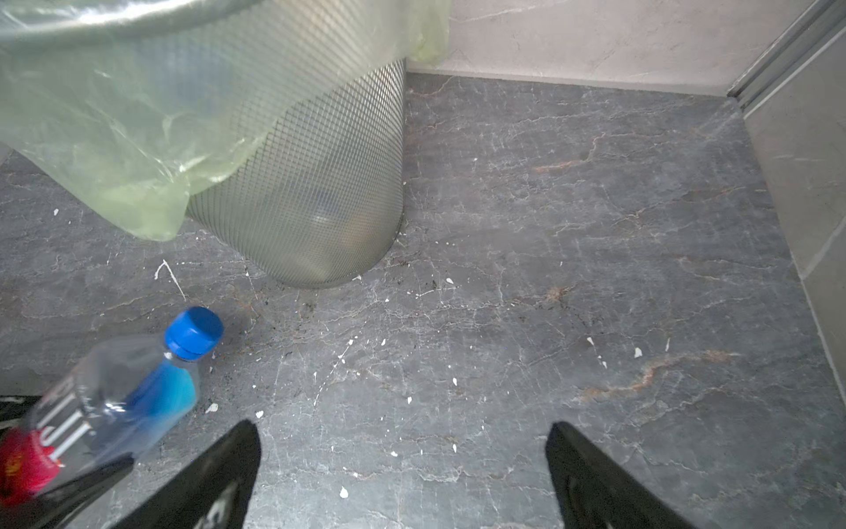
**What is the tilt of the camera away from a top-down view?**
23°

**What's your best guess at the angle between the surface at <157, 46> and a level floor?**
84°

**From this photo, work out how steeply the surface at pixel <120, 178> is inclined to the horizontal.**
76°

